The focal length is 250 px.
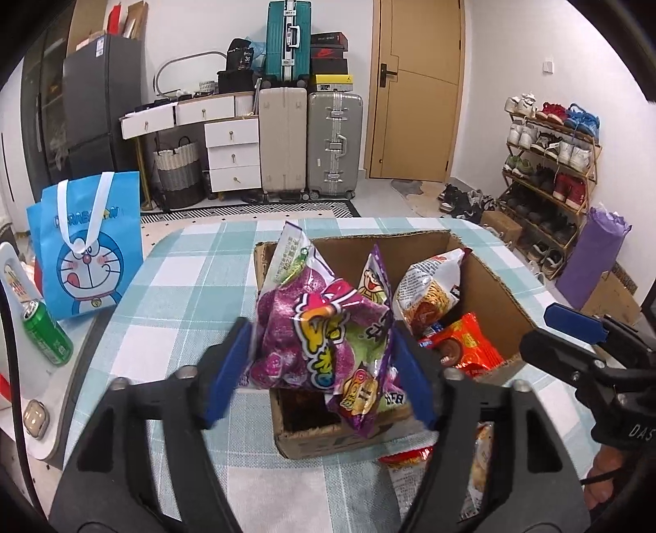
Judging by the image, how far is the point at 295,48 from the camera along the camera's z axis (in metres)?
1.177

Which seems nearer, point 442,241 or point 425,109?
point 442,241

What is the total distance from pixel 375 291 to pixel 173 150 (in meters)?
1.746

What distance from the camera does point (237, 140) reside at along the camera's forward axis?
144.3 cm

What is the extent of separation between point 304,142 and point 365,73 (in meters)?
0.953

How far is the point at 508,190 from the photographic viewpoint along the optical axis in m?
1.482

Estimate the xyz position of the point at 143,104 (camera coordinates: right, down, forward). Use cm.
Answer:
(-150.5, -129.5, 144.8)

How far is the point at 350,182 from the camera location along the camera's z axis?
1.712 meters

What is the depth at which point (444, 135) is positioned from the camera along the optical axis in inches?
82.91

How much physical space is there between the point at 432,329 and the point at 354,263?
96mm

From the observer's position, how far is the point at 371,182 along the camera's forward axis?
2.163 meters

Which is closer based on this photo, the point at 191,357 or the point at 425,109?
the point at 191,357

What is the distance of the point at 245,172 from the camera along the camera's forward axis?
159.0cm

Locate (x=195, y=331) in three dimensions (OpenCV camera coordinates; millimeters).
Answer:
(-146, 87, 261)

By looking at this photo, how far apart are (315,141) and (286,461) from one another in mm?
1646

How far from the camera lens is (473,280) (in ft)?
0.698

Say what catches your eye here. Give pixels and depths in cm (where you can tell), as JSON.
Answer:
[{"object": "cardboard box", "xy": [488, 271], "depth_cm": 19.4}, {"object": "white noodle bag", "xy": [431, 287], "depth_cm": 19.3}, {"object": "green can", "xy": [45, 332]}, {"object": "purple snack bag", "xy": [320, 328], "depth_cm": 10.3}, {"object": "blue cartoon bag", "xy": [86, 250]}]

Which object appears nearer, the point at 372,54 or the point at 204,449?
the point at 204,449
